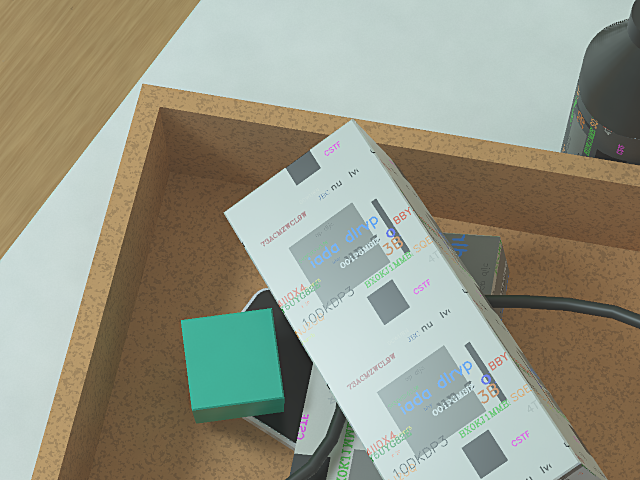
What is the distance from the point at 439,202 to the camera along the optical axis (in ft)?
3.17

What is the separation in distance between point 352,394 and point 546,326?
187 mm

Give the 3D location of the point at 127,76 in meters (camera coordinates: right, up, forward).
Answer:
(-0.197, 0.168, 1.781)

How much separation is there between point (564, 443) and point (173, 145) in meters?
0.32

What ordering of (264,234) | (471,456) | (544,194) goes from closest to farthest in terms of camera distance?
(471,456) < (264,234) < (544,194)

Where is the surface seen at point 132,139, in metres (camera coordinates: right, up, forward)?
(-0.100, 0.053, 0.924)

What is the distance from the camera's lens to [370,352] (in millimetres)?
806

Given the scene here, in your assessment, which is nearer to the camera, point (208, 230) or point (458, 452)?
point (458, 452)

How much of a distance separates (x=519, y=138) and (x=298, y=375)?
19.9cm

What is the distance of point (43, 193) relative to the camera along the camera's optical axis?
172.0 cm

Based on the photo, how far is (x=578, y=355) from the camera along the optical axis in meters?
0.94

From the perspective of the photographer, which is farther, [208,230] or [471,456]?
[208,230]

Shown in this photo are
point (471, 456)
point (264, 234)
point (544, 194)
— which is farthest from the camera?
point (544, 194)

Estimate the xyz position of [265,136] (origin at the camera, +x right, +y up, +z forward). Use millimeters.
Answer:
(-29, 56, 939)

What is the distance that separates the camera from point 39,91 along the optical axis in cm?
177.3

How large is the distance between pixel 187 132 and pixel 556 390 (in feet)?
0.80

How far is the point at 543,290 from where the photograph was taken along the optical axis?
3.159ft

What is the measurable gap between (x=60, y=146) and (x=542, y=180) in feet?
2.97

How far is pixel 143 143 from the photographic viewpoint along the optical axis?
0.92 metres

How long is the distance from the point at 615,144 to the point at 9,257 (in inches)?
13.42

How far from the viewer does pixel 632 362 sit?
0.94 metres

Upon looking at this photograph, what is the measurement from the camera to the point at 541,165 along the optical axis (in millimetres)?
916

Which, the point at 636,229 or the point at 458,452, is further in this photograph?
the point at 636,229
